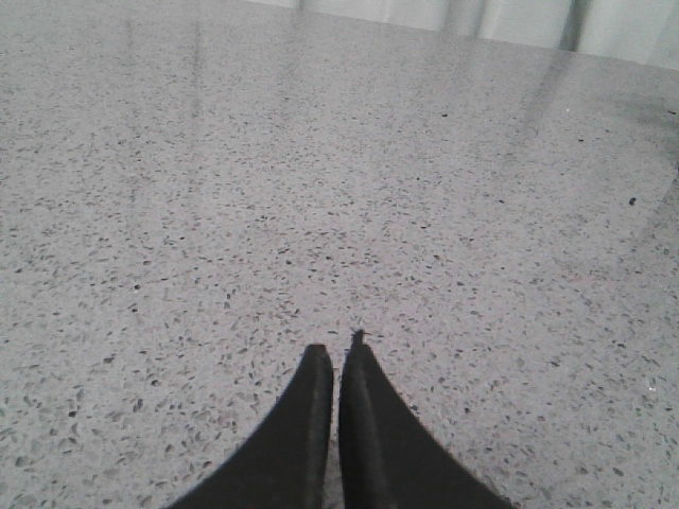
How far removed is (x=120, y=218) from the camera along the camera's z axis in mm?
219

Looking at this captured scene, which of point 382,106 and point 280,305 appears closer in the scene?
point 280,305

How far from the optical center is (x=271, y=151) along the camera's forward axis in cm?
28.8

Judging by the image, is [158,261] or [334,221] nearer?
[158,261]

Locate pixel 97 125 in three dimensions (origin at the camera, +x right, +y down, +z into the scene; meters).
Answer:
(-0.130, -0.058, 0.282)

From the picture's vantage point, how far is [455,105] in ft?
1.29

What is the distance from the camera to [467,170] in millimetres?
306

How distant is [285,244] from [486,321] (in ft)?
0.28

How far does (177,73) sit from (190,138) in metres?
0.10

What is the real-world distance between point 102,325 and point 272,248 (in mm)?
71

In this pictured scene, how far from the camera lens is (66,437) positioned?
0.457ft

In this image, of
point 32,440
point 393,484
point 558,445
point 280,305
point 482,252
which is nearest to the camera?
point 393,484

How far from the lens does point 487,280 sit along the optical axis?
0.22m

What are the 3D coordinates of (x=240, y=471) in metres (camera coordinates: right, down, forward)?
(-0.013, 0.031, 0.068)

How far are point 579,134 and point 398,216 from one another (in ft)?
0.68

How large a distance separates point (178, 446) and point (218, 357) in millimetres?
32

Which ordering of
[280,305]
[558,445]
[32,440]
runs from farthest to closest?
[280,305], [558,445], [32,440]

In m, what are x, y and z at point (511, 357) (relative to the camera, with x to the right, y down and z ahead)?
(0.061, 0.044, 0.187)

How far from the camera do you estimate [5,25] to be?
0.38 meters

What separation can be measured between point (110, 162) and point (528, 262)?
202mm

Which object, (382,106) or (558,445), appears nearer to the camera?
(558,445)

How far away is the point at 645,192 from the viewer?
31.8 centimetres

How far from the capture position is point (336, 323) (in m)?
0.19
